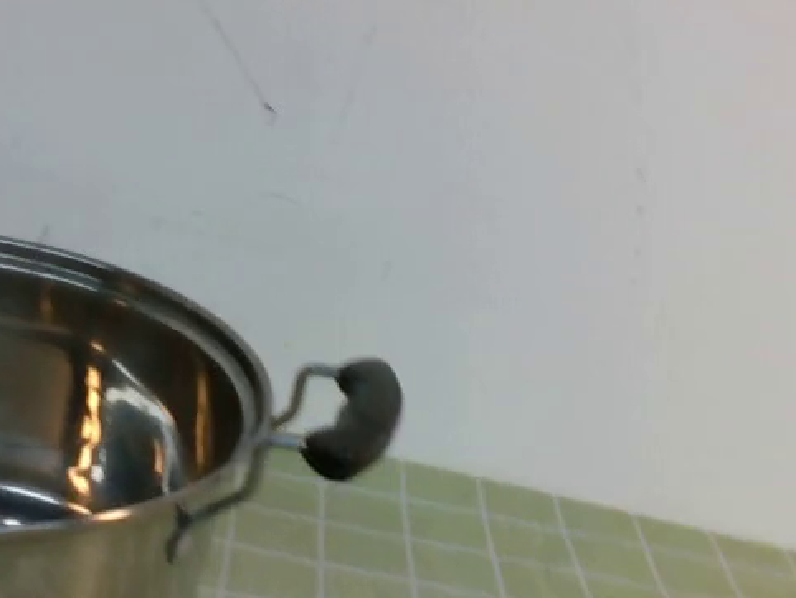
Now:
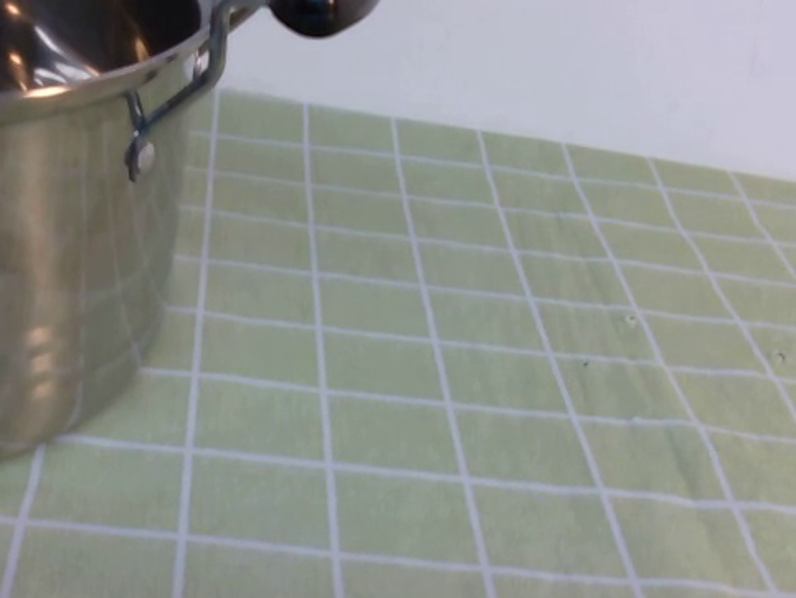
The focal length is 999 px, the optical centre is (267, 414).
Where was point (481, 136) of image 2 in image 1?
[480, 483]
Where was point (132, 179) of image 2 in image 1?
[170, 562]
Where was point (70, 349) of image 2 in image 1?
out of view
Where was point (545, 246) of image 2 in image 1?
[534, 597]
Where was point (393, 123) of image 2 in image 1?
[403, 466]
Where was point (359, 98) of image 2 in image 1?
hidden
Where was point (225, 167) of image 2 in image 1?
[246, 498]
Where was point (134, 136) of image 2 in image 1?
[176, 530]
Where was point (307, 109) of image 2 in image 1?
hidden
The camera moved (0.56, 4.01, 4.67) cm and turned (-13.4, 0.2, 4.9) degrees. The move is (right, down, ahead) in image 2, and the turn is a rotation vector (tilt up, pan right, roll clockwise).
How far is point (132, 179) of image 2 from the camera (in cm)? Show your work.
Same point in image 1: (170, 562)
Lens distortion: small
Without the rotation = (170, 562) rotated by (13.4, -0.2, -4.9) degrees = (170, 335)
Disparity in y = 335 - 179 = 156 px
Pixels from centre = 335 - 414 = -79 px
Depth = (focal length * move down - pixels from centre * move ahead) / disparity = (999 * 4.01 - (-79) * 4.67) / 156 = (4005.99 - (-368.93)) / 156 = 4374.92 / 156 = 28.0 cm
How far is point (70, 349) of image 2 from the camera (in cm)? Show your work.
Same point in image 1: out of view, so can't triangulate
Estimated depth: about 30.9 cm
